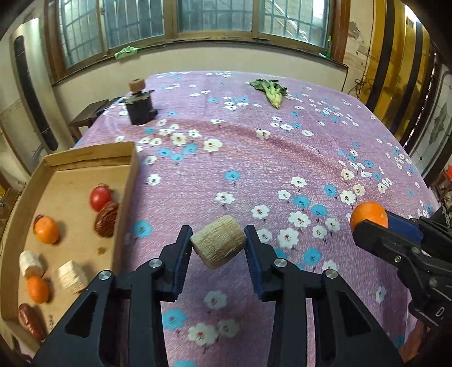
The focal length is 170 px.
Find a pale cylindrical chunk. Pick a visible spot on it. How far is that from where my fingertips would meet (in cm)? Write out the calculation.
Where the fingertips would meet: at (216, 230), depth ≈ 13.1 cm
Pale cylindrical chunk: at (222, 238), depth ≈ 10.3 cm
Ahead = object depth − fingertip depth = 10.3 − 13.1 = -2.8 cm
Right of the fingertips ≈ 0.3 cm
Down from the fingertips ≈ -0.2 cm
Total distance = √(ahead² + right² + down²) = √((-2.8)² + 0.3² + (-0.2)²) = 2.8 cm
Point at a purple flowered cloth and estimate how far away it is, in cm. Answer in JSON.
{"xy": [291, 171], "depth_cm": 22.5}
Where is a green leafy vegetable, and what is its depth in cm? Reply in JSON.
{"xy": [275, 92], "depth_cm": 37.6}
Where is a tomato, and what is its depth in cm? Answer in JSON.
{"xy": [101, 195], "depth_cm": 17.0}
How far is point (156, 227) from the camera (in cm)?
17.8
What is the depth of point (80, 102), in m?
1.183
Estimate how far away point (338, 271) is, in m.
0.138
